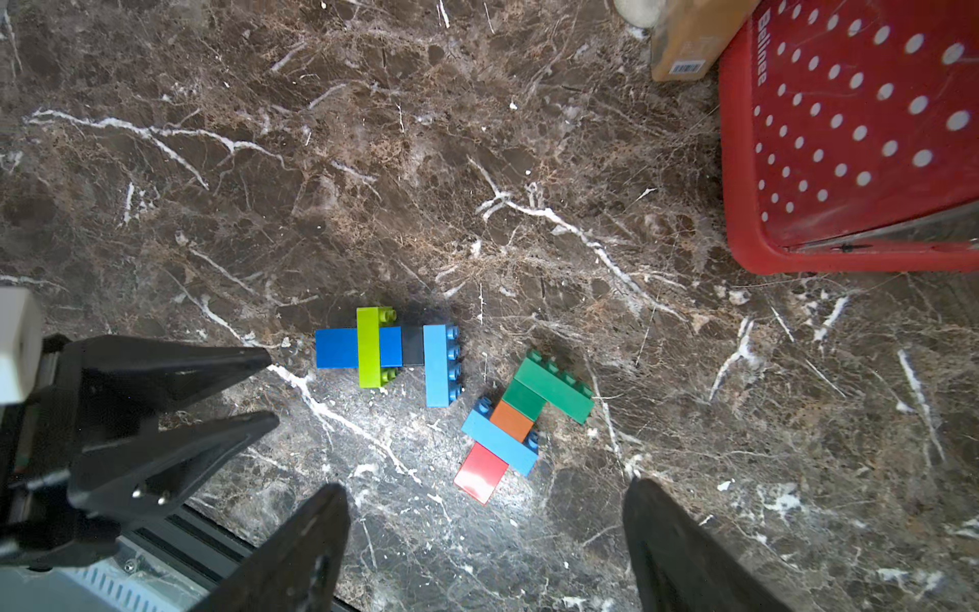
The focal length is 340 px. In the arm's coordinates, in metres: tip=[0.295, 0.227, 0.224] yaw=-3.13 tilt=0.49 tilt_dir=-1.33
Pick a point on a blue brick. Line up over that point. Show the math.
Blue brick: pixel (334, 340)
Going straight down, the gripper lands at: (517, 375)
Offset right in the picture ~ -0.157 m
Offset up in the picture ~ 0.023 m
Picture right, in the arm's axes = (cos(yaw), sin(yaw)) = (cos(-3.13), sin(-3.13)) = (-1.000, -0.012)
Picture up, in the arm's axes = (-sin(yaw), cos(yaw)) = (0.012, -1.000)
Move = offset right * picture right + offset up * picture up = -0.157 * (-1.000, -0.012) + 0.023 * (0.012, -1.000) = (0.157, -0.021) m
Goal = tip + move = (0.295, 0.227) + (0.157, -0.021) = (0.452, 0.206) m
Length of the move = sqrt(0.157**2 + (-0.021)**2) = 0.158 m
Lined up already (within 0.02 m)? 0.158 >= 0.02, so no
